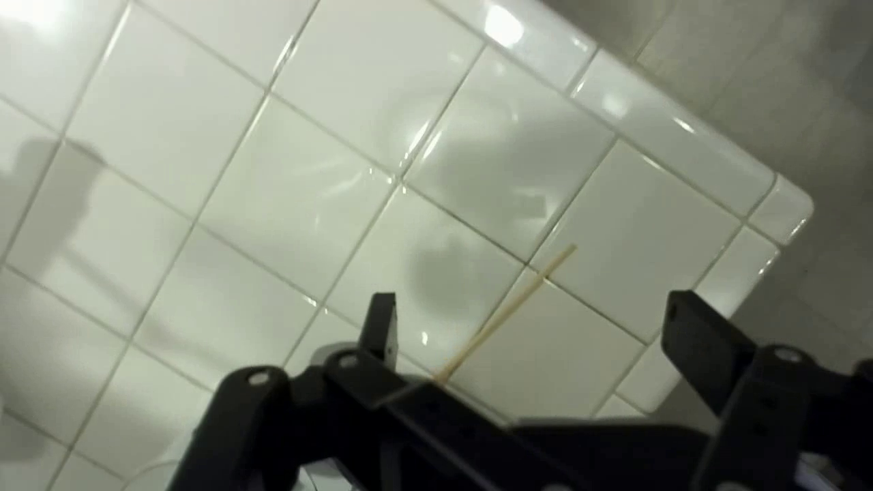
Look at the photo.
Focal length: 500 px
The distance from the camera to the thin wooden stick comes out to 37 cm.
